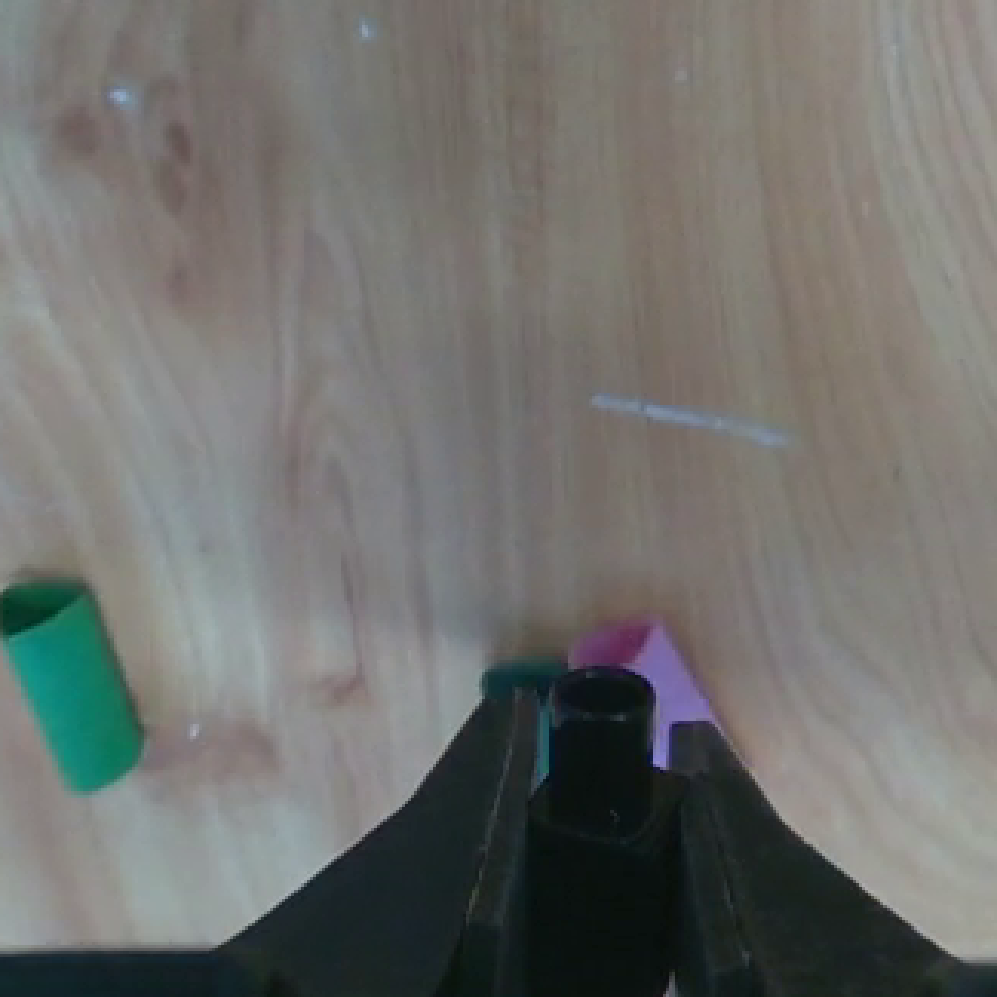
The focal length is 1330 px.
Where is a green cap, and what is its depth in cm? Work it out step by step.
Position in the image: (69, 682)
Endpoints: (31, 579), (113, 784)
Size in pixels = sqrt((113 - 31)**2 + (784 - 579)**2) = 221 px
Actual size ~ 3.2 cm
Depth = focal length * actual size / size in pixels = 1330 * 3.2 / 221 = 19.3 cm
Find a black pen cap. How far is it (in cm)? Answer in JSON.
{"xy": [602, 845], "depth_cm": 10.9}
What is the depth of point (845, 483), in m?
0.15
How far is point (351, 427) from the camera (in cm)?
15.8
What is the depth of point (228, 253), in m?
0.15
